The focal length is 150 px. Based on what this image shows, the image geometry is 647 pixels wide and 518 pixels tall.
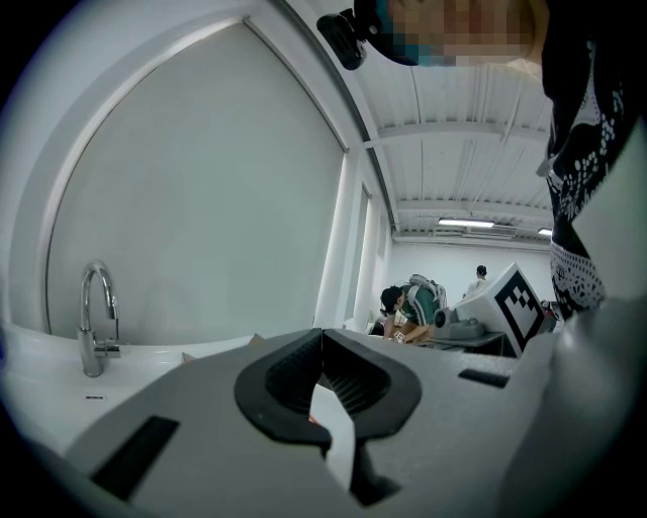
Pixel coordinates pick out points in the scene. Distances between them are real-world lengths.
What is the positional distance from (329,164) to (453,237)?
3.404 meters

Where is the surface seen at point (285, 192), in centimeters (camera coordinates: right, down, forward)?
(-22.6, -38.6, 86.3)

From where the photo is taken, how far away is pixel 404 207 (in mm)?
2620

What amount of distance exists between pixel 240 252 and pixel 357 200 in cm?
115.9

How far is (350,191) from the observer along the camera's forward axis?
136.1cm

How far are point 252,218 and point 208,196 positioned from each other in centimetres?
22.9

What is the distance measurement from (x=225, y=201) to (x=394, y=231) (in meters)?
3.715

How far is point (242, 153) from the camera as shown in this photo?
0.585 meters

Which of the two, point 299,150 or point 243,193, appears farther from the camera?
point 299,150

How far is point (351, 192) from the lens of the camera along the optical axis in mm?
1353

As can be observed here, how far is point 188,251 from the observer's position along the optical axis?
0.467 m

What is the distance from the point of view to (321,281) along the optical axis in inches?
52.31

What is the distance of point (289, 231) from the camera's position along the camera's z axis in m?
0.932

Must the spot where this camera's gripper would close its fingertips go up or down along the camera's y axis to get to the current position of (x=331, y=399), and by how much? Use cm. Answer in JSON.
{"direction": "down", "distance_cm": 32.4}

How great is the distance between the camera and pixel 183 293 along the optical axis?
45.6cm

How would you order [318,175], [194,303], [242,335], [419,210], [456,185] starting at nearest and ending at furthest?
[194,303], [242,335], [318,175], [456,185], [419,210]

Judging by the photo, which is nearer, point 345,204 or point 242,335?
point 242,335

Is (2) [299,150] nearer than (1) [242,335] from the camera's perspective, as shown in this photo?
No

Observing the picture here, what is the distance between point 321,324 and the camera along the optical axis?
4.130 ft

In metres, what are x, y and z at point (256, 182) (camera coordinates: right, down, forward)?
(-0.336, -0.374, 0.686)

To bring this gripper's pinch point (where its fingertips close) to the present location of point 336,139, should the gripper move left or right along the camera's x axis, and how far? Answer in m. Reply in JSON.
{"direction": "right", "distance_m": 0.116}

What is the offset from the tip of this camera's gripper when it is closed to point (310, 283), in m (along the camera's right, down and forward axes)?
(-0.107, 0.158, 1.085)

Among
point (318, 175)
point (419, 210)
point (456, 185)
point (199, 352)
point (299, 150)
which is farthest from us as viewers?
point (419, 210)

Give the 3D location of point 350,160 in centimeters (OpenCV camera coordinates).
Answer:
(27.8, -100.2, 141.7)

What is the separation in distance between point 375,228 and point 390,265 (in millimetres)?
1676

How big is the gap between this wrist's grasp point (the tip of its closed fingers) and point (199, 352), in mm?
497

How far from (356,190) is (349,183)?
9.8 cm
